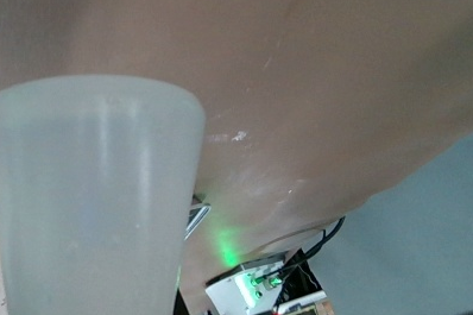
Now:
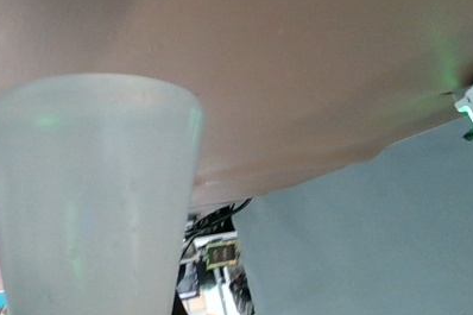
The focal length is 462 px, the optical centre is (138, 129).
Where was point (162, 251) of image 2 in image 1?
moved
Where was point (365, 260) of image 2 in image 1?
out of view
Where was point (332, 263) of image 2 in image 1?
[445, 291]
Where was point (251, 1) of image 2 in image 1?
out of view
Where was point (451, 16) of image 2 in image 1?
out of view
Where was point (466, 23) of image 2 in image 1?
out of view
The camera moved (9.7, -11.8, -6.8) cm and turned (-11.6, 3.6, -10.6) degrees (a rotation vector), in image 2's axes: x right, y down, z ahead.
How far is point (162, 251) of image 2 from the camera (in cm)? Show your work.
In image 1: it moved, so can't triangulate
Estimated depth ≈ 11.8 cm
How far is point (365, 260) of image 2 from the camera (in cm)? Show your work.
In image 1: out of view, so can't triangulate
Estimated depth ≈ 158.5 cm
